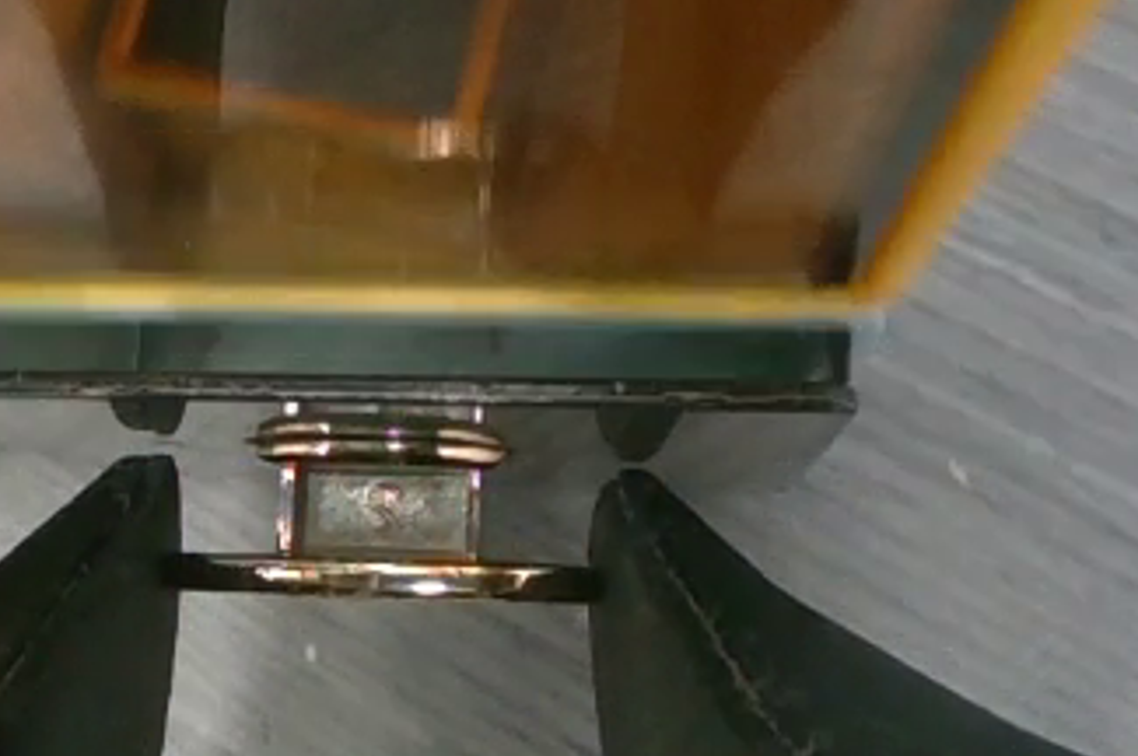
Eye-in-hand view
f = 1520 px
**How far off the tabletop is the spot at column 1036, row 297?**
roughly 0.000 m

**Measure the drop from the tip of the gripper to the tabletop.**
roughly 0.033 m

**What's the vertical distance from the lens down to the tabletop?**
roughly 0.180 m

